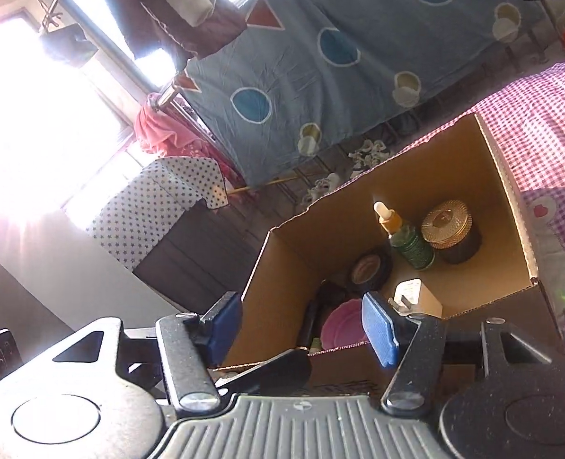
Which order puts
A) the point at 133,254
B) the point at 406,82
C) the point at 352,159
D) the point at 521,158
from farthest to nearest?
the point at 352,159
the point at 406,82
the point at 133,254
the point at 521,158

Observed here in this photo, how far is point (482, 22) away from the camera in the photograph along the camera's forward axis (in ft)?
3.531

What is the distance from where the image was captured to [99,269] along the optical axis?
0.963 m

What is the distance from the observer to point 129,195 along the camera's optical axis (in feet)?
3.922

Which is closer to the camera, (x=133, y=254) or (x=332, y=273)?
(x=332, y=273)

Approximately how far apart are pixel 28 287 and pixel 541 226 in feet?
3.528

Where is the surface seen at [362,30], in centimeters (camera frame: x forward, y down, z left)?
(127.1, -82.1, -32.3)

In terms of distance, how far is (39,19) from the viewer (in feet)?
5.411

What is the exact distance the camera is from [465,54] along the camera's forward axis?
3.930 ft

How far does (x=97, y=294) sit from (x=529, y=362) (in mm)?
1063

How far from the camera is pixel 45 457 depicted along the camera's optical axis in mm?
37

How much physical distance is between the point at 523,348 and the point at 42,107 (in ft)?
7.594

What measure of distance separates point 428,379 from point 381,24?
1.498 meters

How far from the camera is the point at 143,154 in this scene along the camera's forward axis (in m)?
1.954

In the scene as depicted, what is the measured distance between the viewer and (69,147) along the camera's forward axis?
1776mm

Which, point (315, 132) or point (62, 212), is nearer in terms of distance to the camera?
point (62, 212)

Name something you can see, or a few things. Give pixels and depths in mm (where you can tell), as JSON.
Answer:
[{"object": "pink lid", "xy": [341, 325], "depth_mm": 384}, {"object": "cardboard box", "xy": [514, 195]}, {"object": "gold-lidded jar", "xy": [450, 228], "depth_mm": 310}, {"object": "black tape roll", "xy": [370, 269], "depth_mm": 414}, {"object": "white plug adapter", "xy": [415, 295], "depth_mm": 284}, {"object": "green dropper bottle", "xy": [405, 238], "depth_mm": 341}]

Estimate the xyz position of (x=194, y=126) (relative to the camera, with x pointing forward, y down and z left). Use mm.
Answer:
(1888, -571, 500)
